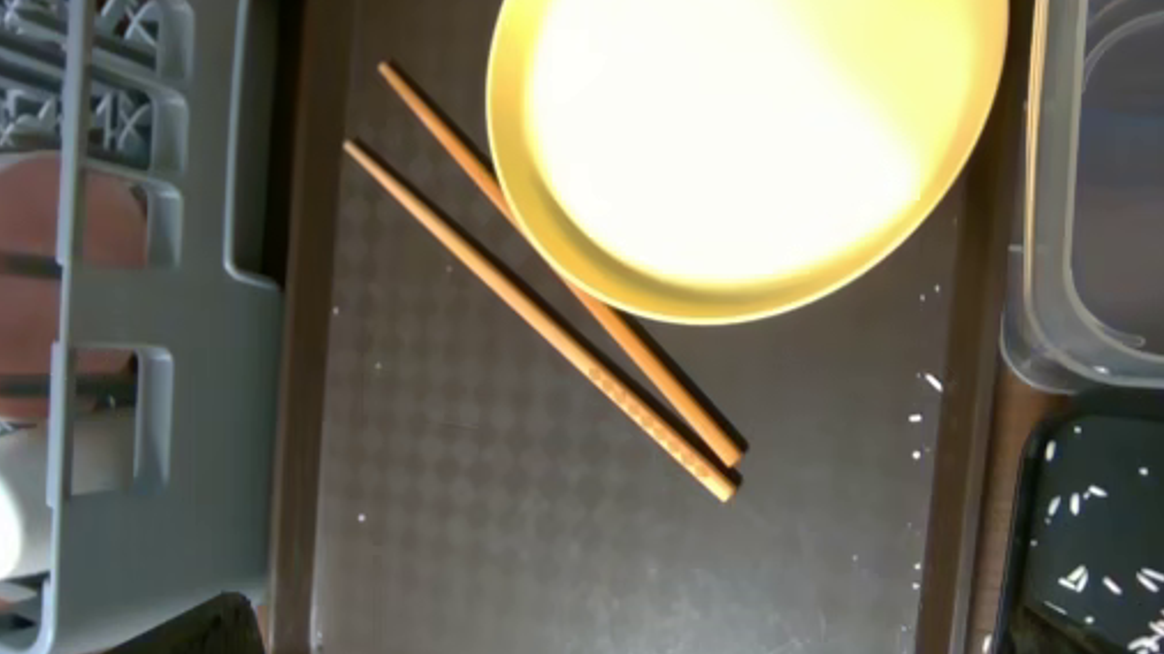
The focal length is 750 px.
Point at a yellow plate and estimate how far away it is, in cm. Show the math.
Position in the image: (734, 118)
Endpoints: (493, 151), (969, 151)
Size in the image = 969 - 493 = 476 px
Real size ≈ 17.5 cm
Depth = focal length * real size / size in the image = 750 * 17.5 / 476 = 27.6 cm
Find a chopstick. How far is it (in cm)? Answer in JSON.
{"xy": [537, 314], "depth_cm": 31.0}
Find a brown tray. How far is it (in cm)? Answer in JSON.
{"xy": [663, 648], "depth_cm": 29.1}
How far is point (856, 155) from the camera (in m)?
0.260
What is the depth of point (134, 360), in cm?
32.6
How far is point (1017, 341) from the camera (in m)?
0.238
